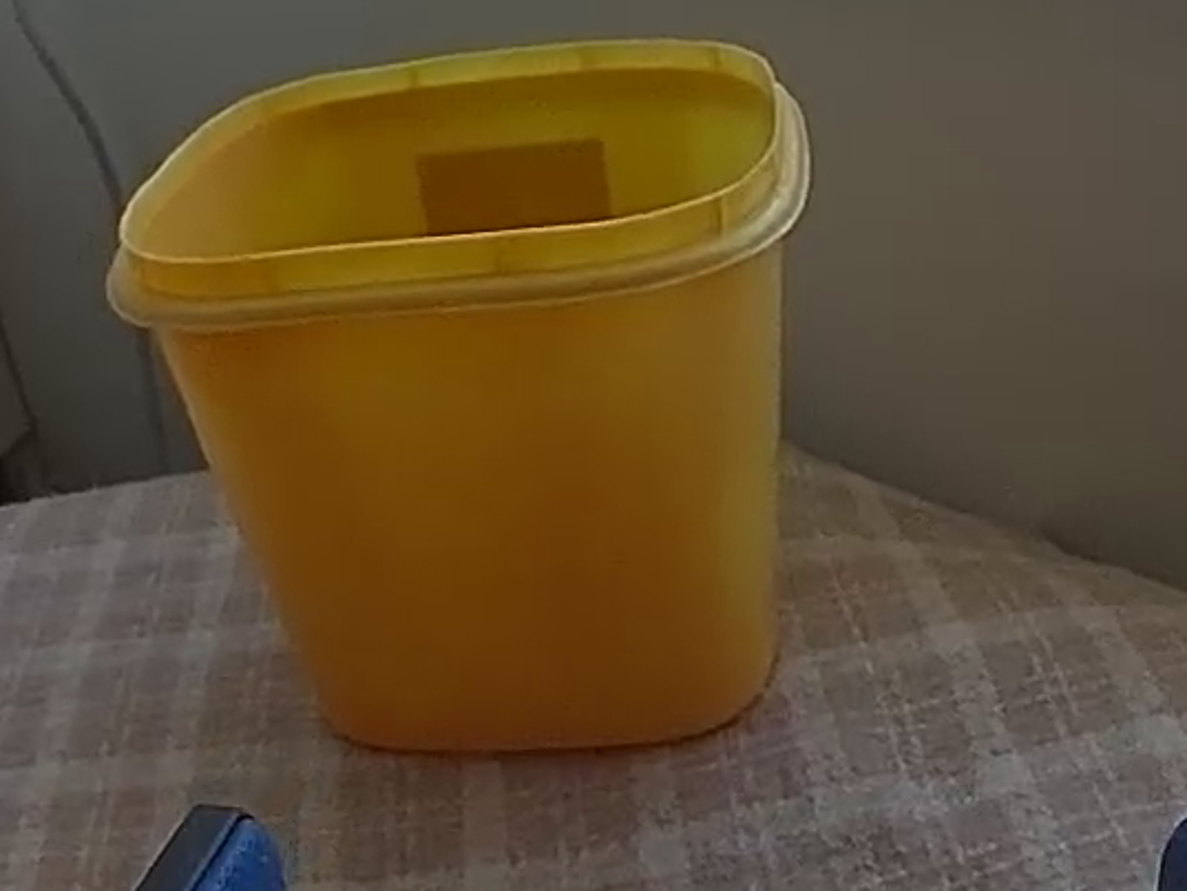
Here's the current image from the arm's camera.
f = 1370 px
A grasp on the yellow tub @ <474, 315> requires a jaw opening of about 12.0 cm.
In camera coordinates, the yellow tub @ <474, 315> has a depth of 24.0 cm.
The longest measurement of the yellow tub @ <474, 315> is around 17.0 cm.
